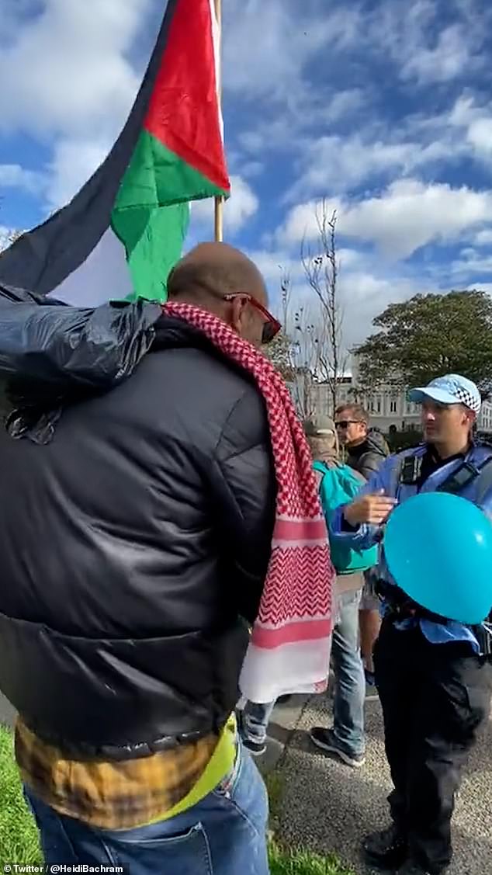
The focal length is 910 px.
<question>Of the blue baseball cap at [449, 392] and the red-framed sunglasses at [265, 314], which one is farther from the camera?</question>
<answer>the blue baseball cap</answer>
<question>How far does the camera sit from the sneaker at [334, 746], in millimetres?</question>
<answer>roughly 3753 millimetres</answer>
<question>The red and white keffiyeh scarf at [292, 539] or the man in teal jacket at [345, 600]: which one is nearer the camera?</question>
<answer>the red and white keffiyeh scarf</answer>
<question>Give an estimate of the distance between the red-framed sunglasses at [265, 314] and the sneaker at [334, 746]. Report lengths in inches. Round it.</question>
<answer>roughly 90 inches</answer>
